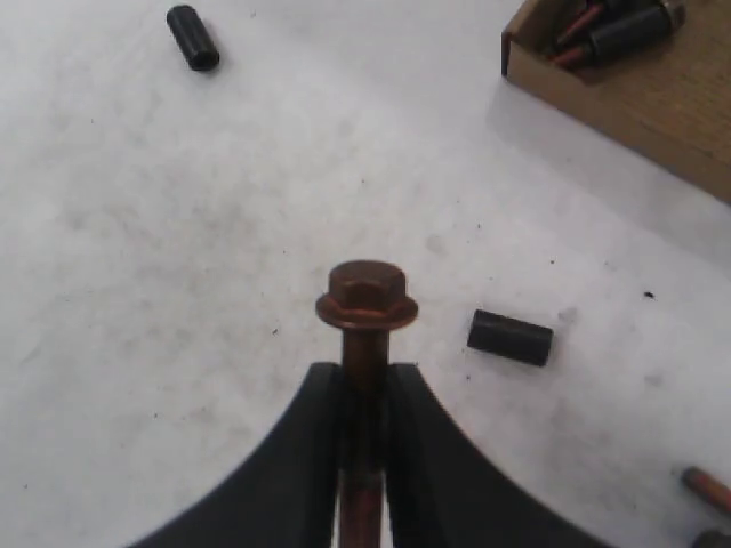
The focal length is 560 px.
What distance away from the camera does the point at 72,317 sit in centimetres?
29.5

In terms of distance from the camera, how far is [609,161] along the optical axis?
0.264 meters

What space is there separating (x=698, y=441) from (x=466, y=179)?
14.9 cm

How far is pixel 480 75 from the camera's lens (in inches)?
11.19

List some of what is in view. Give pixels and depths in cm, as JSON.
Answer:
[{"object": "rusty bolt", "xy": [366, 300], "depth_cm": 10.7}, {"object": "black sleeve", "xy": [511, 338], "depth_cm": 24.1}]

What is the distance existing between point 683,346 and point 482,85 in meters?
0.152

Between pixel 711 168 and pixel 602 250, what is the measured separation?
0.054m

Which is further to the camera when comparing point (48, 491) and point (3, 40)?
point (3, 40)

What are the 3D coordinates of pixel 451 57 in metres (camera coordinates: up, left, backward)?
(0.099, -0.044, -0.289)

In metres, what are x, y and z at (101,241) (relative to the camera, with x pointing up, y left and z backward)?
(0.004, 0.142, -0.302)

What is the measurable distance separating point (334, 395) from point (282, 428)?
0.046 feet

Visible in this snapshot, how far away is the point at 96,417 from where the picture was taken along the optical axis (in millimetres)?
281

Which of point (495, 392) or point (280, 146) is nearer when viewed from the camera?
point (495, 392)

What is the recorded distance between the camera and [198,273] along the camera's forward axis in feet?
0.945

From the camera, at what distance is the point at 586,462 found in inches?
9.40

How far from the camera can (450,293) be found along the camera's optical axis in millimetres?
264

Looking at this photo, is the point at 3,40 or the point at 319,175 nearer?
the point at 319,175

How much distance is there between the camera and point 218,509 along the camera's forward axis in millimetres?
66
